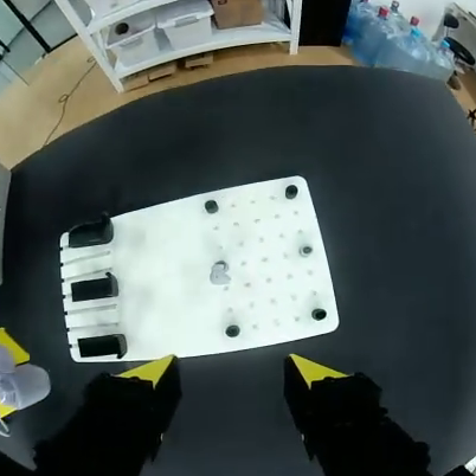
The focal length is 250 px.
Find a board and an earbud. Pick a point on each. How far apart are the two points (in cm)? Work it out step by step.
Board: at (268, 290), depth: about 23.2 cm
Earbud: at (220, 272), depth: about 22.2 cm
Offset across the image: about 4.6 cm
Depth offset = 23.2 - 22.2 = 1.0 cm
Total distance = sqrt(offset across the image^2 + depth offset^2) = sqrt(4.6^2 + 1.0^2) = 4.7 cm
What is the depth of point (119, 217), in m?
0.25
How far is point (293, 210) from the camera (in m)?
0.24
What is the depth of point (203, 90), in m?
0.27
